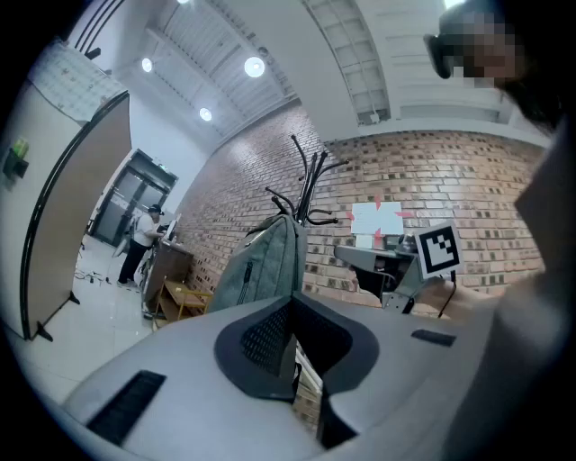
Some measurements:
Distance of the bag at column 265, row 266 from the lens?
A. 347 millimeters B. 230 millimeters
B
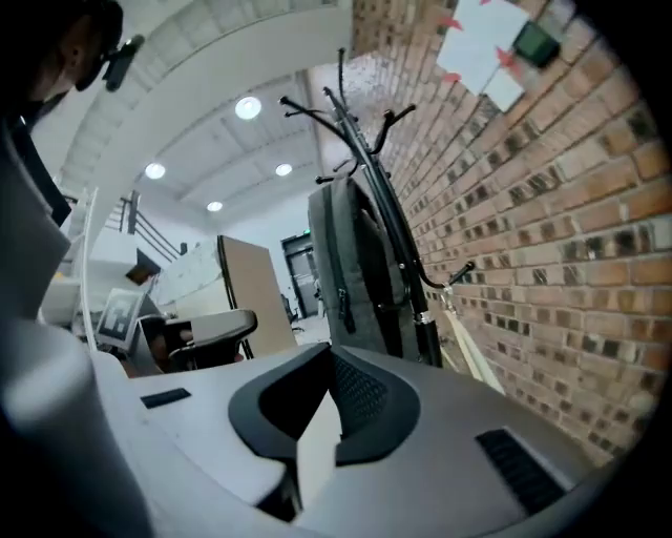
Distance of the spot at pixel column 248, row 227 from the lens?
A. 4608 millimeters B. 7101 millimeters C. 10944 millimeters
A
